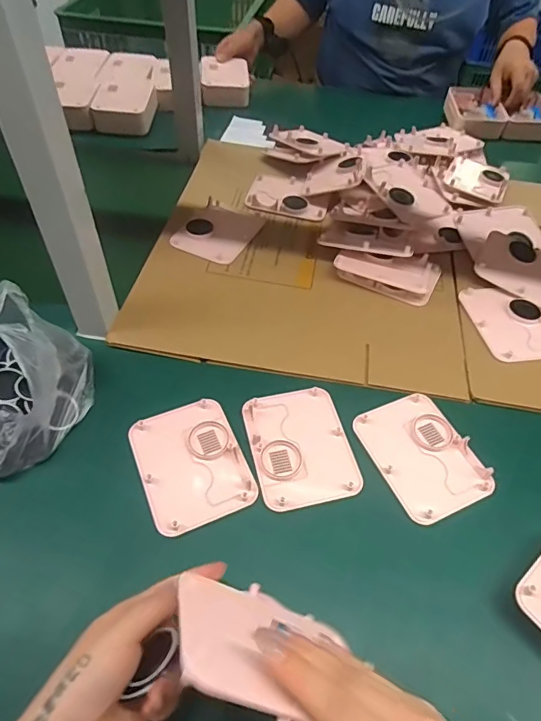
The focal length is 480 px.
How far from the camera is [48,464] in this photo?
1.519 feet

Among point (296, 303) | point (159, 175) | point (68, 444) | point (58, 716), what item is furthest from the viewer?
point (159, 175)

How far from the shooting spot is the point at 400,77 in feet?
3.59

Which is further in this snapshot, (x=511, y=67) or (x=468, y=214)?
(x=511, y=67)

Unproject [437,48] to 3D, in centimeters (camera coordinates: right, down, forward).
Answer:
(36.9, -69.1, 106.2)

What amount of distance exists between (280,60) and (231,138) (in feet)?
3.52

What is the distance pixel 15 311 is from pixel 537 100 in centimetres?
109.0

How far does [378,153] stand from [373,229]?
208 millimetres

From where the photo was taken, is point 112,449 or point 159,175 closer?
point 112,449

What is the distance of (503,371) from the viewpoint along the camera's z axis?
0.55 metres

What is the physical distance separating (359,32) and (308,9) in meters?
0.13

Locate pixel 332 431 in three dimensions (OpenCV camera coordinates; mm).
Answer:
(64, 73, 495)

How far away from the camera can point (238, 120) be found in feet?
3.13

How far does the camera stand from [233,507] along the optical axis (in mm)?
443

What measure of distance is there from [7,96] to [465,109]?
897mm

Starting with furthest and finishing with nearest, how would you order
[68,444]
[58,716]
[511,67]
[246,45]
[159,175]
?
[246,45] > [511,67] > [159,175] > [68,444] > [58,716]

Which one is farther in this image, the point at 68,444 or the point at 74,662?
the point at 68,444

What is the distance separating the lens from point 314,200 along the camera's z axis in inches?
29.57

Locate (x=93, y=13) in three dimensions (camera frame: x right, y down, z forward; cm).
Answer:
(-48.0, -94.4, 130.4)

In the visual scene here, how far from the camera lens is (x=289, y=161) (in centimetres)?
80.6

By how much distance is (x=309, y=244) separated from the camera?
0.69m

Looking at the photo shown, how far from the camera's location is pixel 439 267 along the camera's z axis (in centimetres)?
67.1

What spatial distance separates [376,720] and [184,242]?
22.78 inches
